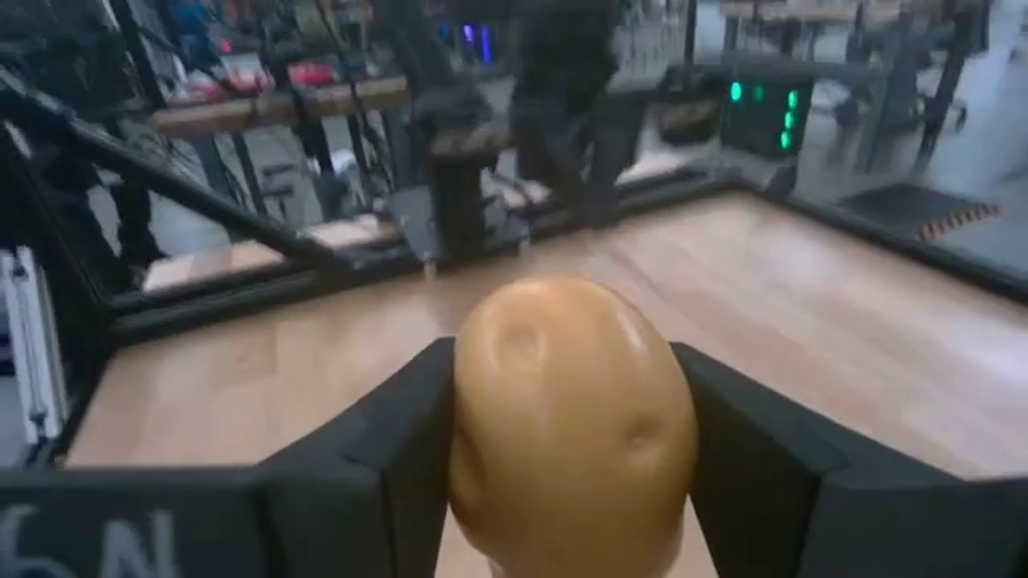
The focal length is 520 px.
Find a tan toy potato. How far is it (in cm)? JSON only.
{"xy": [572, 463], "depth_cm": 7.8}
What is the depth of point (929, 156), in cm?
293.8
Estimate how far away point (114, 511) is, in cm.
3.4
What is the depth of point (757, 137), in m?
3.212
